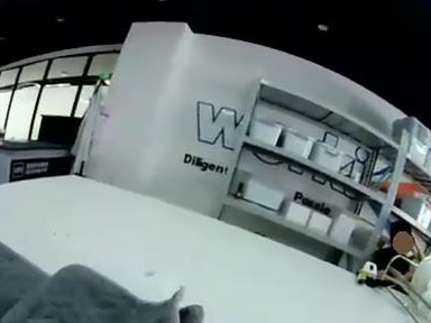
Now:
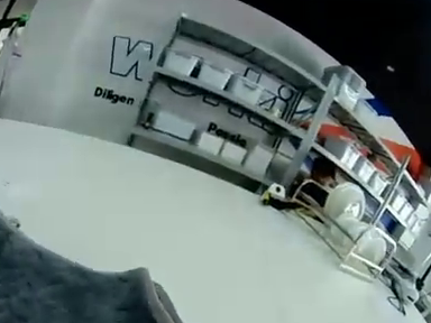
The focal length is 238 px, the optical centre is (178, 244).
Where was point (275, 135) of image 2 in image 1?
[356, 200]
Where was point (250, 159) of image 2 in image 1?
[335, 228]
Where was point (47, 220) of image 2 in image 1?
[211, 321]
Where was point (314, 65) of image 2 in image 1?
[385, 122]
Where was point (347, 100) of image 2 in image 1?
[418, 155]
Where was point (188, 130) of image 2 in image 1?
[276, 200]
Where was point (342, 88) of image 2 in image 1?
[412, 142]
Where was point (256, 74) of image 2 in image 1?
[334, 138]
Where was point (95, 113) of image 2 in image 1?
[186, 180]
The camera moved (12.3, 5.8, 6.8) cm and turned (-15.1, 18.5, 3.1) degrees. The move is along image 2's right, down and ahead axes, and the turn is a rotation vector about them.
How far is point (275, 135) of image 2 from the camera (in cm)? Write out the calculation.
Match in image 1: (356, 200)
Lens distortion: too large to triangulate
Depth by eye ≈ 236.4 cm
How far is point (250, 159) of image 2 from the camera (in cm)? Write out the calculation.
Match in image 1: (335, 228)
Lens distortion: too large to triangulate
Depth by eye ≈ 216.9 cm
